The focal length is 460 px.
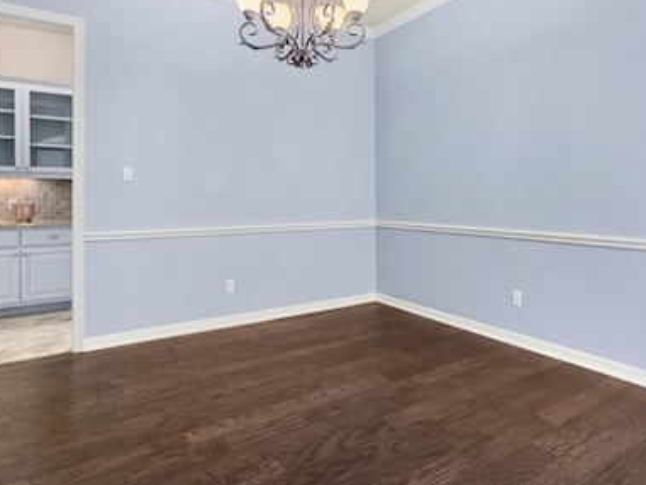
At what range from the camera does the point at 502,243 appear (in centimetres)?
340

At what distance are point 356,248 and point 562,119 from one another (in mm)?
2377

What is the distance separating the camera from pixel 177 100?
3.70 m

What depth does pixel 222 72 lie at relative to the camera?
385 centimetres

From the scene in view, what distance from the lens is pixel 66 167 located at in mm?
4909

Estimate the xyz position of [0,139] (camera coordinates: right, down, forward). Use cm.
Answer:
(-303, -100, 465)

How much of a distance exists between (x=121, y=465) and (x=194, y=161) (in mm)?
2358

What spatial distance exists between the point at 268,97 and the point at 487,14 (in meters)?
1.96

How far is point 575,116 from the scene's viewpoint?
281 cm

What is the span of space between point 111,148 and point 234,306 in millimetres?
1593

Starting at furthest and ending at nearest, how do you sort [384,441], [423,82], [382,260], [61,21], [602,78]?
[382,260] → [423,82] → [61,21] → [602,78] → [384,441]

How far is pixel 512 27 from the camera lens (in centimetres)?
316

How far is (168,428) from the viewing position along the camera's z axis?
7.91 feet

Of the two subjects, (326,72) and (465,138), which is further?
(326,72)

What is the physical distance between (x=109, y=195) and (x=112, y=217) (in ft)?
0.54

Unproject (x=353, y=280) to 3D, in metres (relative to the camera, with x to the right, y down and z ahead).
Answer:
(0.34, 0.37, 4.72)

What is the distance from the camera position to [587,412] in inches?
91.6

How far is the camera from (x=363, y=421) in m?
2.37

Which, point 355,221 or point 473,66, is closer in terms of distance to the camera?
point 473,66

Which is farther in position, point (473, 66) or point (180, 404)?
point (473, 66)

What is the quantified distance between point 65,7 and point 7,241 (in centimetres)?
226

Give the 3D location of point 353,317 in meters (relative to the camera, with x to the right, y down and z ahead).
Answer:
(0.30, 0.67, 4.23)

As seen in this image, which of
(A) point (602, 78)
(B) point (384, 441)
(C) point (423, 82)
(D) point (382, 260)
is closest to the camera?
(B) point (384, 441)
